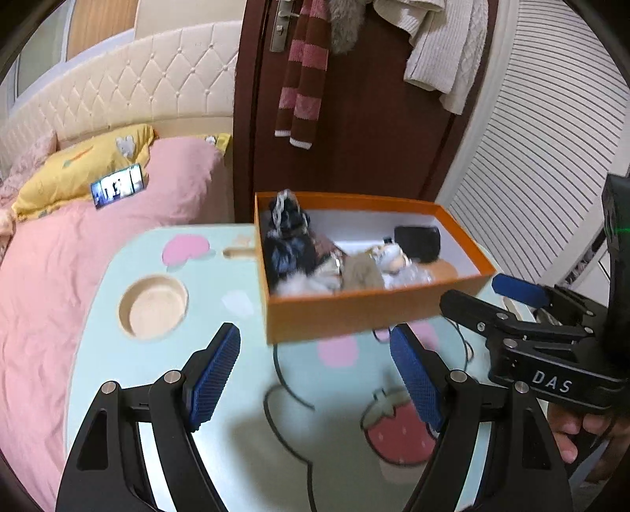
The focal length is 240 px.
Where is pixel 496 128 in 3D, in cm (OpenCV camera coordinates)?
(62.3, -45.8, 54.2)

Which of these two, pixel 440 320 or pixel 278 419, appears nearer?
pixel 278 419

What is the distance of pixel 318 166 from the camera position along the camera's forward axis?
804 mm

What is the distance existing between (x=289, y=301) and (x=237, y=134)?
29.47 inches

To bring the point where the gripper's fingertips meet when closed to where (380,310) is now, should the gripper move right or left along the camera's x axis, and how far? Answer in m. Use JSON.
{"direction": "right", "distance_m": 0.054}

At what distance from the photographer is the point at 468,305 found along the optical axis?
124 millimetres

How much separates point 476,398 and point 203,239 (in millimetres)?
288

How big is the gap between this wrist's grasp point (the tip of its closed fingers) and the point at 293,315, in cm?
3.2

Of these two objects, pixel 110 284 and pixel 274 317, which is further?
pixel 110 284

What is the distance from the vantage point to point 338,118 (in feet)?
2.211

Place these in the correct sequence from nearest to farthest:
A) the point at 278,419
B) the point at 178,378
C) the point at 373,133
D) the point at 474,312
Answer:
the point at 178,378 → the point at 474,312 → the point at 278,419 → the point at 373,133

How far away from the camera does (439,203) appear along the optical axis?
0.879 meters

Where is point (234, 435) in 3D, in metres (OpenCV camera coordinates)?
(-0.055, 0.121, 0.131)

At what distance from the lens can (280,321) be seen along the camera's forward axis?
16.3 cm

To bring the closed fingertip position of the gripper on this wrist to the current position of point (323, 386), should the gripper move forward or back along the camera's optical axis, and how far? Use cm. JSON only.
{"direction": "forward", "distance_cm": 4.1}

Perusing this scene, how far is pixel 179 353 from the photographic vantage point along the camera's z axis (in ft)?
0.547

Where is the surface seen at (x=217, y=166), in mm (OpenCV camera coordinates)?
(-287, -292, 644)

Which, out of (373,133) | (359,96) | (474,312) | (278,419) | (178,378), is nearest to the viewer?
(178,378)

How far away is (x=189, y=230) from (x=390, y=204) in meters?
0.251

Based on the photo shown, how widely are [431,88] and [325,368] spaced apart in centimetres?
82.9

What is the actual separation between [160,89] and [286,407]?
0.926m

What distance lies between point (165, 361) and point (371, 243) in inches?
10.69

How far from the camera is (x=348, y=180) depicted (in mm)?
851

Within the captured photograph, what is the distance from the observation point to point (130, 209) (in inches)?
16.78

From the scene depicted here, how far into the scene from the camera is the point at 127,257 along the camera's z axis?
22.3 centimetres

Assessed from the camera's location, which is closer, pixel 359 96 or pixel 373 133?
pixel 359 96

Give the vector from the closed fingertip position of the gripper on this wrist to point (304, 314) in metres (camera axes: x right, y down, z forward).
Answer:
(-0.005, -0.001, 0.031)
